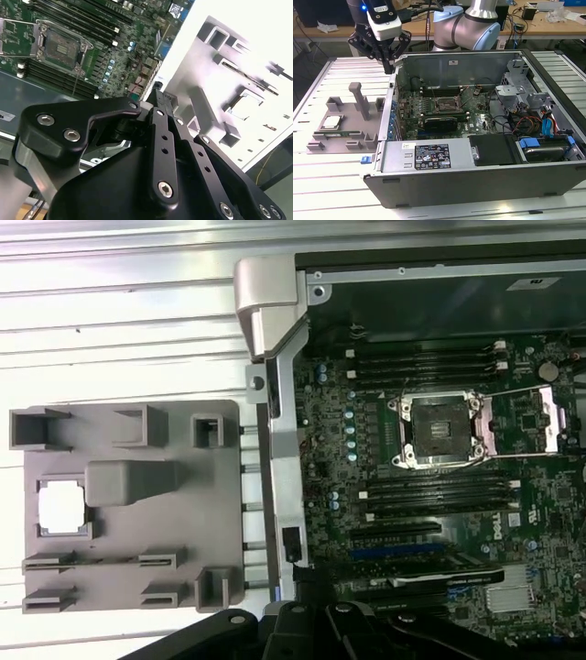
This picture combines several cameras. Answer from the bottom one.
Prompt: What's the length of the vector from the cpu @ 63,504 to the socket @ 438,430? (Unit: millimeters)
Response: ~374 millimetres.

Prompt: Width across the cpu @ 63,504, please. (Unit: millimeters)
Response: ~43 millimetres.

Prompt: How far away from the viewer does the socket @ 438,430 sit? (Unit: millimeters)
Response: ~359 millimetres.

